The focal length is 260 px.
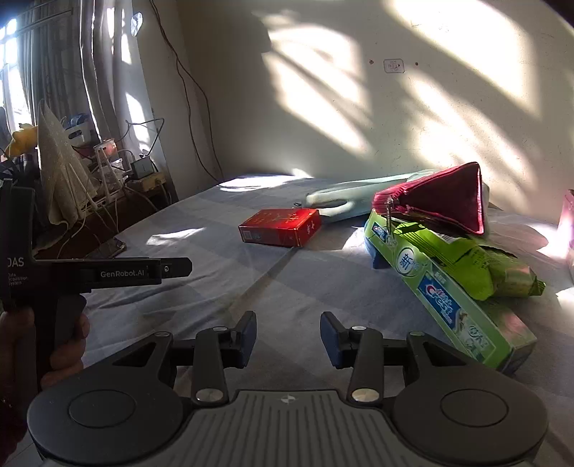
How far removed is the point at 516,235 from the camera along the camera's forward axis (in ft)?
0.809

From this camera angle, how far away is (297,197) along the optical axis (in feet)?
1.469

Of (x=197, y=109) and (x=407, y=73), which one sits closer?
(x=407, y=73)

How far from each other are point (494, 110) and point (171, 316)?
0.477 meters

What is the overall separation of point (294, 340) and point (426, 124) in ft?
1.201

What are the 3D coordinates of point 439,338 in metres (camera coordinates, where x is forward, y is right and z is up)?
(0.161, 0.106, -0.060)

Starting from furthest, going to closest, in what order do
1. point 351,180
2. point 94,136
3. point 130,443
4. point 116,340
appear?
1. point 94,136
2. point 351,180
3. point 116,340
4. point 130,443

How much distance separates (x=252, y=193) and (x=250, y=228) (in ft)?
0.707

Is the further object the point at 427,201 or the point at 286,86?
the point at 286,86

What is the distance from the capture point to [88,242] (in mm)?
548

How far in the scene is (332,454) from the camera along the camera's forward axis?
0.039 metres

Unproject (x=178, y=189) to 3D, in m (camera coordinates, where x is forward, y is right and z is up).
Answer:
(0.699, -0.317, 0.182)

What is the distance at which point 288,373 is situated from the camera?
164mm

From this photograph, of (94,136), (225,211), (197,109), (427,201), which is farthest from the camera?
(94,136)

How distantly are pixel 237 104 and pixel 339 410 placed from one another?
0.668 meters

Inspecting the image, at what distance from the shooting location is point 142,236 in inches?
16.91

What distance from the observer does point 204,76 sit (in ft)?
1.905

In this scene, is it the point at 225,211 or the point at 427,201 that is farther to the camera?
the point at 225,211

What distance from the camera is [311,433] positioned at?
0.147 feet

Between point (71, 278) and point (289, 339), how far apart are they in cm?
16.3

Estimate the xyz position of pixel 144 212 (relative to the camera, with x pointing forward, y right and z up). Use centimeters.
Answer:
(66.1, -40.7, 11.3)

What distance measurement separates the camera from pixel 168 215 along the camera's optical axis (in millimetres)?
491

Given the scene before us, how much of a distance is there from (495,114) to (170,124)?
739mm
